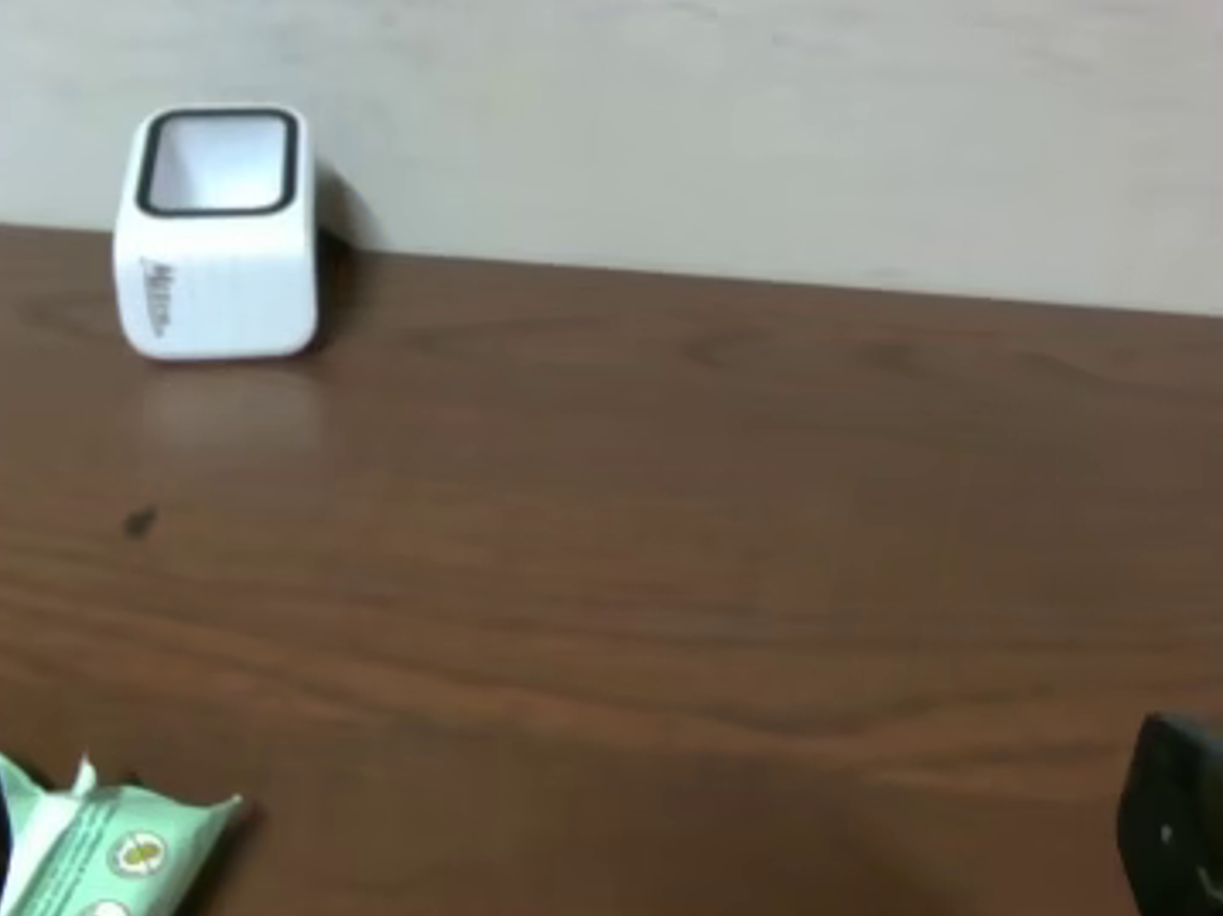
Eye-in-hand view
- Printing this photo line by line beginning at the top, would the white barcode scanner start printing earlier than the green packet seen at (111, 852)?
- Yes
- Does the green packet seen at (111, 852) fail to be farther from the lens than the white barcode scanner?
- Yes
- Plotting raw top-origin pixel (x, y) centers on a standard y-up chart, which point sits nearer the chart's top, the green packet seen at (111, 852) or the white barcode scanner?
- The green packet
